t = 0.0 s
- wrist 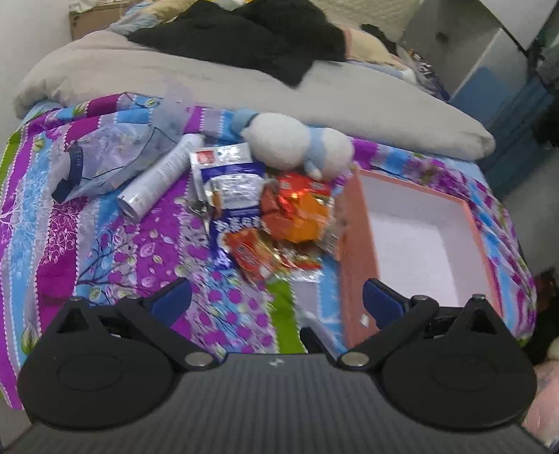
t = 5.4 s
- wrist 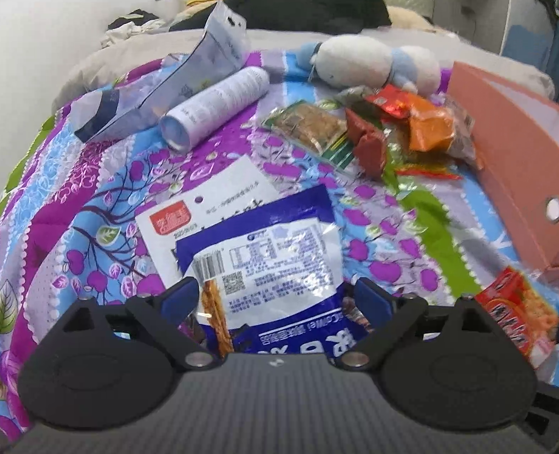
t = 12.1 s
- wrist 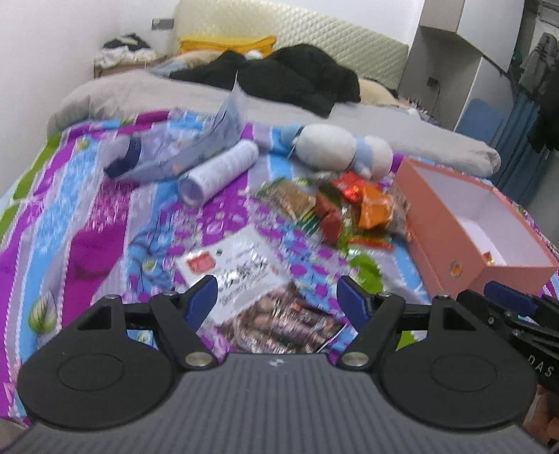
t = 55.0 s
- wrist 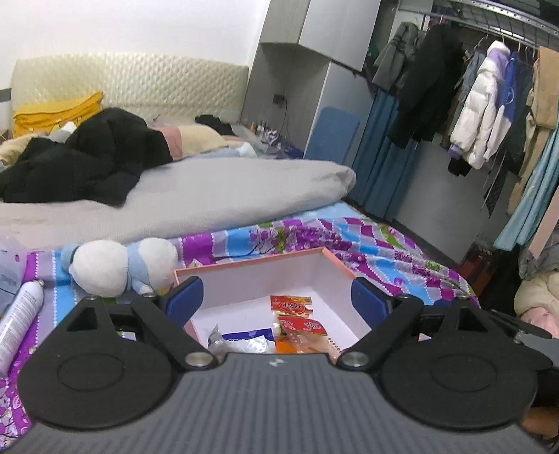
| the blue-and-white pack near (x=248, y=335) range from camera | 0.463 meters |
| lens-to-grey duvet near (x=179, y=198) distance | 0.742 meters |
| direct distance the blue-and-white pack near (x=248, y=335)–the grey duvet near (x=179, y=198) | 0.464 meters |
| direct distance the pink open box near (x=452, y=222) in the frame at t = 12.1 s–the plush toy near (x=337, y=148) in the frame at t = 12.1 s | 0.281 meters |
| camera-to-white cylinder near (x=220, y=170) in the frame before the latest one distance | 0.436 meters |
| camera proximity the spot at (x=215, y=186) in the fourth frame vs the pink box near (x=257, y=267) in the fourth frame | the pink box near (x=257, y=267) in the fourth frame |
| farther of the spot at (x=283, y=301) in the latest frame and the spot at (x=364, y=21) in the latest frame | the spot at (x=364, y=21) in the latest frame |
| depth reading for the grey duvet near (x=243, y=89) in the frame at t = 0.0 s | 0.604 meters |
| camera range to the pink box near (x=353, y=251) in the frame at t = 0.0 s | 0.445 meters |
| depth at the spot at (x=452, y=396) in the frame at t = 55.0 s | 0.040 meters |
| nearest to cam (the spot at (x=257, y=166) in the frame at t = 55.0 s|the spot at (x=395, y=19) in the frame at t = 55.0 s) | the spot at (x=257, y=166) in the frame at t = 55.0 s |
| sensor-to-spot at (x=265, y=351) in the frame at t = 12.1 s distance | 0.254 meters |
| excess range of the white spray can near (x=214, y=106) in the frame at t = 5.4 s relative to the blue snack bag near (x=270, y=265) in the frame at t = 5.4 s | 0.156 meters |
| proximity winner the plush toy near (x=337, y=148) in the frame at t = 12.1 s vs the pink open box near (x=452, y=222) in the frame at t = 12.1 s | the pink open box |
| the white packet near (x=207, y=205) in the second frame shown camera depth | 0.225 meters |
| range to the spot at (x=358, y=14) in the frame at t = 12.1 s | 1.507 meters |
